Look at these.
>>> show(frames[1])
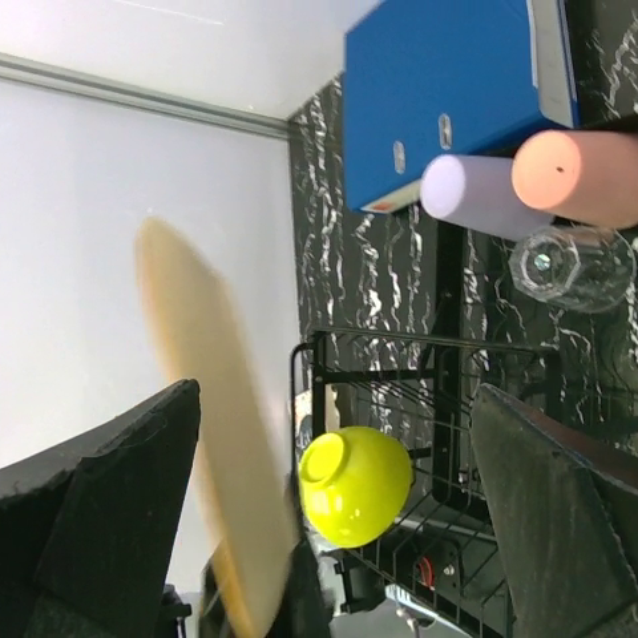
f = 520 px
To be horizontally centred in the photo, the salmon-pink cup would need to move left.
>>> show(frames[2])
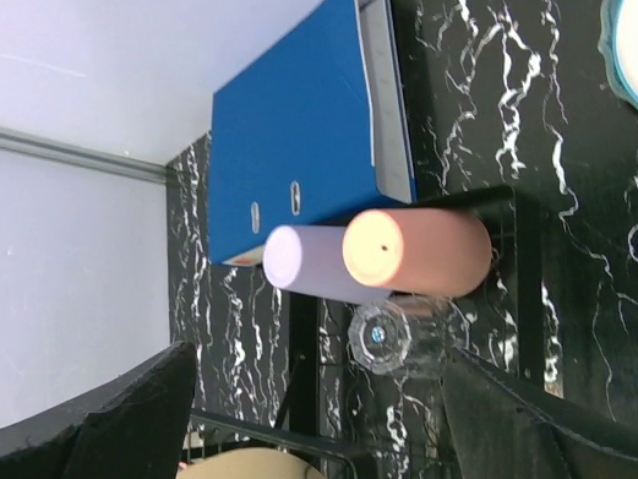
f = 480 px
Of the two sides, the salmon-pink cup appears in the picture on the right.
